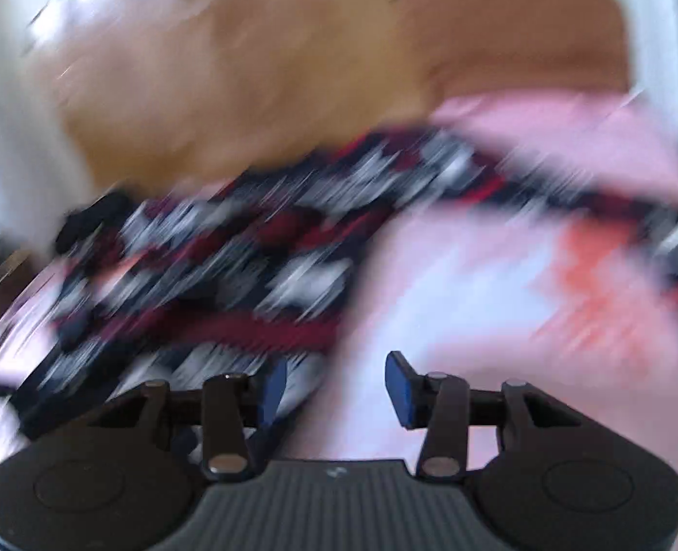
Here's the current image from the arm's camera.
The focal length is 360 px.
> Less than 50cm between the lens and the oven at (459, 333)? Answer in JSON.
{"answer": null}
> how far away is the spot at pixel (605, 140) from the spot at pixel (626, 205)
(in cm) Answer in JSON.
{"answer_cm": 12.9}
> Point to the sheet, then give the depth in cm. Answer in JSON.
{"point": [487, 278], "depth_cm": 19.9}
